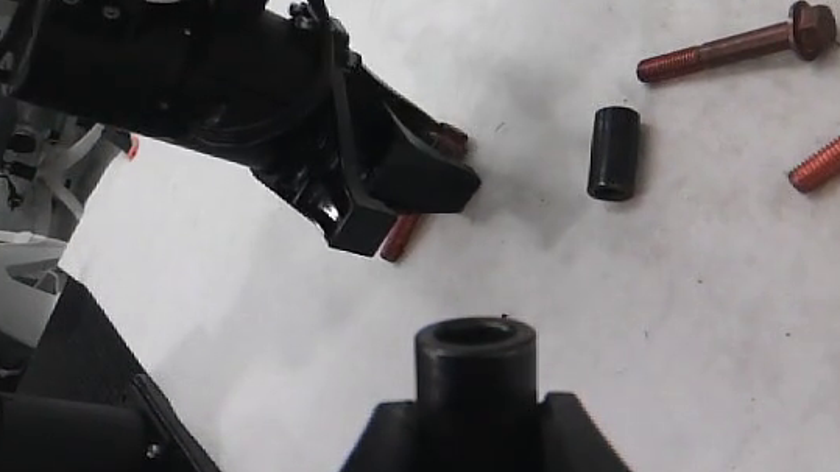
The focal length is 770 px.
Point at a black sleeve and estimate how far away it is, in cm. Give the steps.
Pixel: (474, 468)
Opposite edges: (421, 450), (539, 447)
Size in the image = √((539 − 421)² + (450 − 447)²) = 118 px
Actual size ≈ 1.7 cm
Depth = focal length × actual size / size in the image = 770 × 1.7 / 118 = 11.1 cm
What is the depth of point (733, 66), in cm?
26.5
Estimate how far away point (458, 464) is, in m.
0.105
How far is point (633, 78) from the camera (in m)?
0.291
